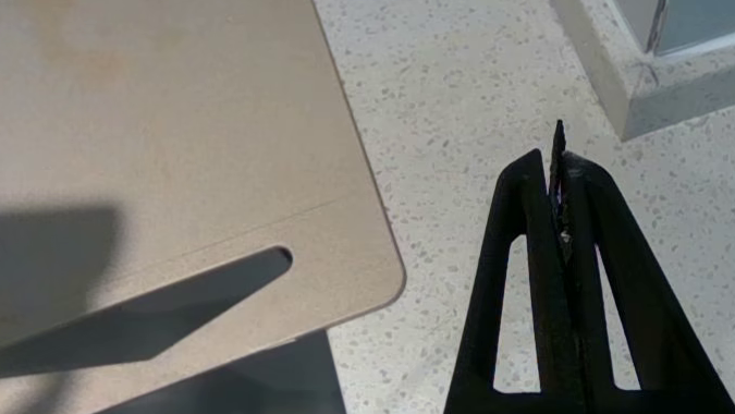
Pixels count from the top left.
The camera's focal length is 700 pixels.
Less than 800 mm from the camera: is that where the point at (407, 377) is? -> Yes
Which is the more faraway one, the point at (733, 229) or the cutting board @ (107, 122)? -> Looking at the point at (733, 229) and the cutting board @ (107, 122), the one further back is the cutting board @ (107, 122).
If I'm looking through this camera, how far away is the point at (486, 53) in mm? -> Relative to the camera, the point at (486, 53) sits at a depth of 388 mm.
depth of the point at (69, 356)
Give it in mm. -> The distance between the lens and the point at (69, 356) is 354 mm.
Estimate the camera's range to the point at (23, 110). Give it in mm. -> The distance between the camera and the point at (23, 110) comes out to 419 mm.
